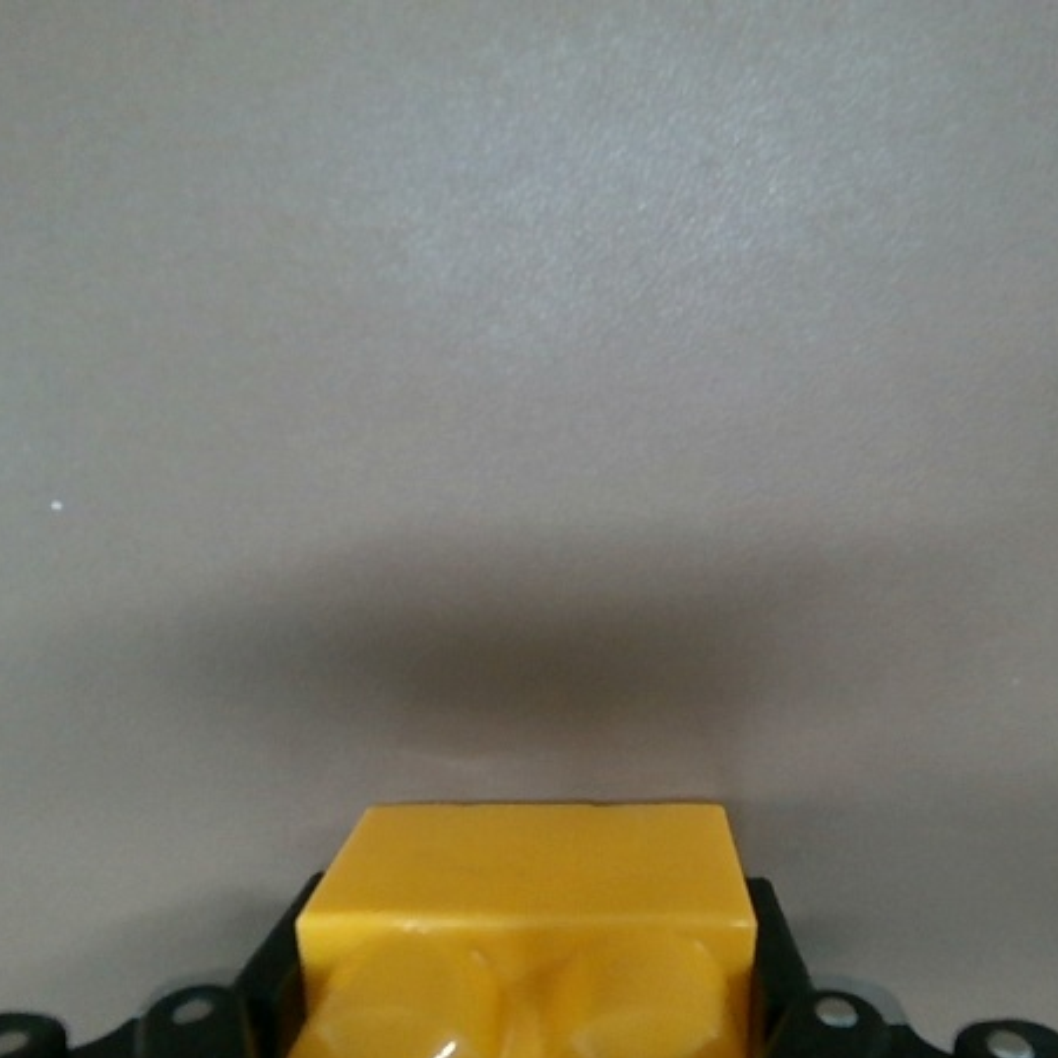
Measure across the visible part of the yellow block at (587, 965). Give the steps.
Real span ~ 6.1 cm
Edge pixels: (303, 965), (751, 965)
Apparent span = 751 - 303 = 448 px
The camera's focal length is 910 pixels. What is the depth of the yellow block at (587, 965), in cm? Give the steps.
Distance = focal length * real span / apparent span = 910 * 6.1 / 448 = 12.4 cm
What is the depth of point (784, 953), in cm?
12.8
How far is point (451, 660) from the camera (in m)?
0.153
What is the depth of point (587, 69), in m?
0.139
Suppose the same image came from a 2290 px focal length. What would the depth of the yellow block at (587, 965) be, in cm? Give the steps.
Distance = focal length * real span / apparent span = 2290 * 6.1 / 448 = 31.2 cm
